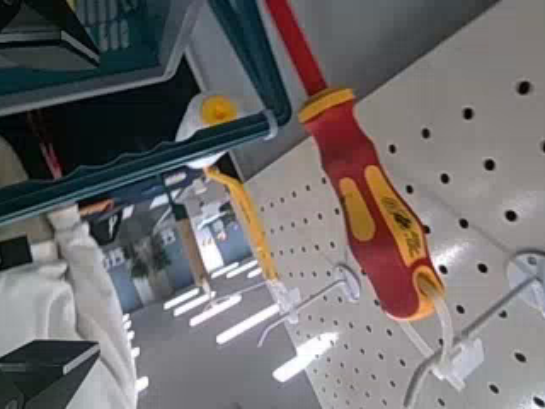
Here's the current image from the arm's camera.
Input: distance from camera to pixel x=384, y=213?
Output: roughly 0.142 m
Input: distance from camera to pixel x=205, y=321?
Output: roughly 3.940 m
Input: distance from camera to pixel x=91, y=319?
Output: roughly 1.019 m
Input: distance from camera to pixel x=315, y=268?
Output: roughly 0.390 m
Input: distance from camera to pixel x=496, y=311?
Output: roughly 0.171 m
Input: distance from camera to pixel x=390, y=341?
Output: roughly 0.321 m
